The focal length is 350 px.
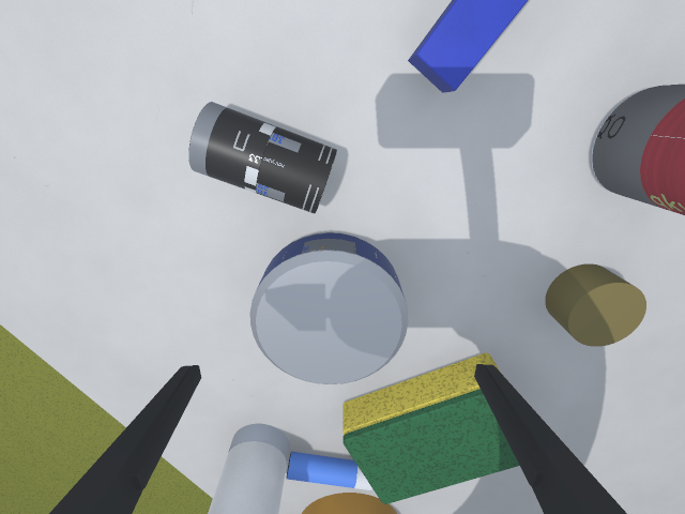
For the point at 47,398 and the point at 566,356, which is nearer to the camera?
the point at 566,356

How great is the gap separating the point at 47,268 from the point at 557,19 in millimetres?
302

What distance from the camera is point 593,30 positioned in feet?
0.525

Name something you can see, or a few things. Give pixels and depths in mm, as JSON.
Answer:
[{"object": "sponge", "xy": [426, 433], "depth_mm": 216}, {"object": "can", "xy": [329, 310], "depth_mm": 179}, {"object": "cylinder", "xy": [595, 304], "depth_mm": 190}, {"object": "block", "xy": [461, 40], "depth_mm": 143}, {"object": "battery", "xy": [260, 156], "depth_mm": 151}]

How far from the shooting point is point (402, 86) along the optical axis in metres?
0.169

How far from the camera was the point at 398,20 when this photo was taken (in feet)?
0.521

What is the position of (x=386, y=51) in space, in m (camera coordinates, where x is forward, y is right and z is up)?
(0.164, 0.021, 0.097)

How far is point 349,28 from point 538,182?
0.410ft

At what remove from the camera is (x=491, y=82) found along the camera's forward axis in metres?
0.169

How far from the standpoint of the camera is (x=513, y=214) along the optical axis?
195 mm

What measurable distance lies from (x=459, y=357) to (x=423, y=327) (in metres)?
0.036

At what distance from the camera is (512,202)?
0.192 metres

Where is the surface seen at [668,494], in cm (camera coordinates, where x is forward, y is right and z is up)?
(29.0, 27.3, -19.8)

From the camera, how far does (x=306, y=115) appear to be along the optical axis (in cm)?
17.4

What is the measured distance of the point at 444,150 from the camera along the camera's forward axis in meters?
0.181

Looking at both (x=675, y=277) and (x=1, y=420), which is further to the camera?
(x=1, y=420)

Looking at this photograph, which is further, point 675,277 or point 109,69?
point 675,277

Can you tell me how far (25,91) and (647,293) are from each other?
0.363 m
